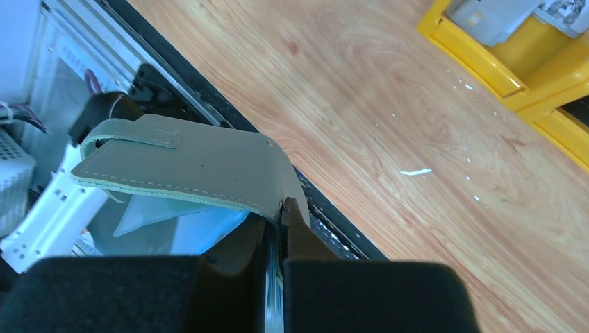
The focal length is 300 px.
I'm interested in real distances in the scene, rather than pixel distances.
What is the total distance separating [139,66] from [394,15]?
36.2cm

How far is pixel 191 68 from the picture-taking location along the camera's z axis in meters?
0.433

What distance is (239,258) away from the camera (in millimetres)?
74

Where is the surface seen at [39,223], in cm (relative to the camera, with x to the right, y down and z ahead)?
(-30.0, 7.0, 35.2)

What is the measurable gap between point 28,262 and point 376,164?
44.9cm

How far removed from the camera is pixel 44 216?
1.146 feet

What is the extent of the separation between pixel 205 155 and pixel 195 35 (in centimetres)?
33.5

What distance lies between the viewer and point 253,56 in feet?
1.252

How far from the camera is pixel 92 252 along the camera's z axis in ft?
2.179

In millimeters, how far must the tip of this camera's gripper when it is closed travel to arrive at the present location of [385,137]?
241

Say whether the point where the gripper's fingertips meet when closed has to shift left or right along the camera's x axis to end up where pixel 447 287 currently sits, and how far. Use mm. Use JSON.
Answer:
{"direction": "right", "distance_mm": 23}

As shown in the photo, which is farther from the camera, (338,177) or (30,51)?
(30,51)

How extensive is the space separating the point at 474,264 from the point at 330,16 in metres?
0.341

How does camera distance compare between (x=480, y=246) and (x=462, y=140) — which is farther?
(x=480, y=246)

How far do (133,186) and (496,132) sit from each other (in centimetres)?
34.0

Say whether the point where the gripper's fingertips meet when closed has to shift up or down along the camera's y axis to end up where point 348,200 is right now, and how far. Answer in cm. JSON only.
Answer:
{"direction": "down", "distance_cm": 2.8}

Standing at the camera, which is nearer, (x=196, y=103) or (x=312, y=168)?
(x=312, y=168)

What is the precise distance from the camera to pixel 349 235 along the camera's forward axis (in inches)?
16.49

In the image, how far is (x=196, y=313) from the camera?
3.5cm

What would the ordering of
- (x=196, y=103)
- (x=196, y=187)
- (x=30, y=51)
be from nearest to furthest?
(x=196, y=187) < (x=196, y=103) < (x=30, y=51)

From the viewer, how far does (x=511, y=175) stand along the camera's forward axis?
1.039 feet

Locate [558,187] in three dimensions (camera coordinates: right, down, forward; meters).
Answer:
(0.275, 0.024, 0.304)

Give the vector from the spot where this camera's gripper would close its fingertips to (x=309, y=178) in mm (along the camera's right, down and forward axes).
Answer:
(30, -1, 259)

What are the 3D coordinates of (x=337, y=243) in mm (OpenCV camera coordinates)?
(66, 112, 427)

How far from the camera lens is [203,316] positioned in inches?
1.45

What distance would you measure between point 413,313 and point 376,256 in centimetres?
41.2

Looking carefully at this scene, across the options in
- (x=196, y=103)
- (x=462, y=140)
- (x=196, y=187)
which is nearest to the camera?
(x=196, y=187)
